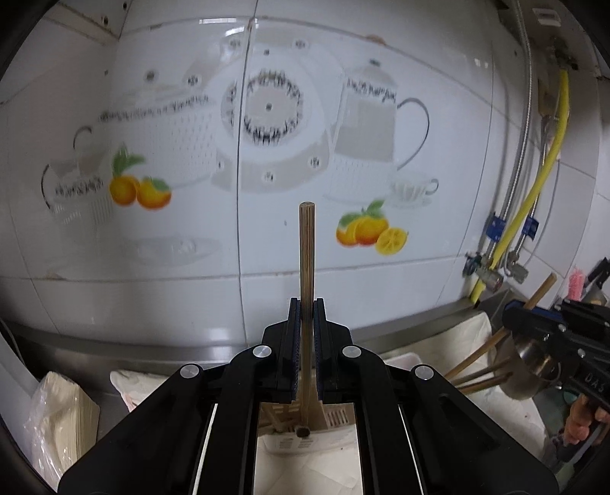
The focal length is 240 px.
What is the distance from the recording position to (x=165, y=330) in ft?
0.789

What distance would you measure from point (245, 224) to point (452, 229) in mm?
282

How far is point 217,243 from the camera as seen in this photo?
0.693 feet

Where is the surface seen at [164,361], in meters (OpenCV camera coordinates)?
(-0.180, 0.145, 0.230)

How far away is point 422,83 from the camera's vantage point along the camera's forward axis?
0.607ft

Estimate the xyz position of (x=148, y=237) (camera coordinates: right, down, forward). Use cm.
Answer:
(-15.1, -0.8, 18.7)

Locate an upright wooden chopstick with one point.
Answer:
(307, 251)

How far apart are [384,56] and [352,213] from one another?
171 millimetres

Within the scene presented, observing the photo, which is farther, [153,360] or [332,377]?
[153,360]

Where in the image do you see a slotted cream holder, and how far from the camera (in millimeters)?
[335,416], 177 millimeters

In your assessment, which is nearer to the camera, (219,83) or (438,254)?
(219,83)

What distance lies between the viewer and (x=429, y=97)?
0.194m

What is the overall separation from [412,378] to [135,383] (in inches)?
12.67

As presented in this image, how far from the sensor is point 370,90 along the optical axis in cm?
18.0

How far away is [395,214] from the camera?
0.253 m

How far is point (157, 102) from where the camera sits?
13.6cm

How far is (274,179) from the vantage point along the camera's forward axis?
0.199 m

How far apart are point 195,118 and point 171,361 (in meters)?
0.272
